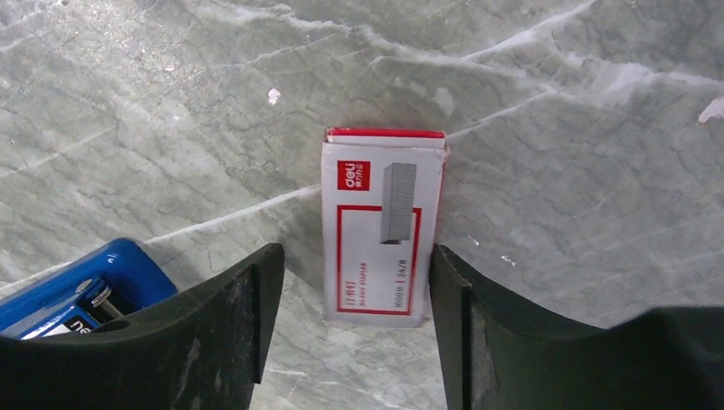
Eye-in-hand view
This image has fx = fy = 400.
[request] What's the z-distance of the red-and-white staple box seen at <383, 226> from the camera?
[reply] 13.1 cm
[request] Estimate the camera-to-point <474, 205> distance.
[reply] 14.3 cm
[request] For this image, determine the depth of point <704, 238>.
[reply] 14.6 cm
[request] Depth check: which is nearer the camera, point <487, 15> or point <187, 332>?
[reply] point <187, 332>
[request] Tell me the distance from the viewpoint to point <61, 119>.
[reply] 13.3 cm
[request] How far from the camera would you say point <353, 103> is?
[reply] 12.8 cm
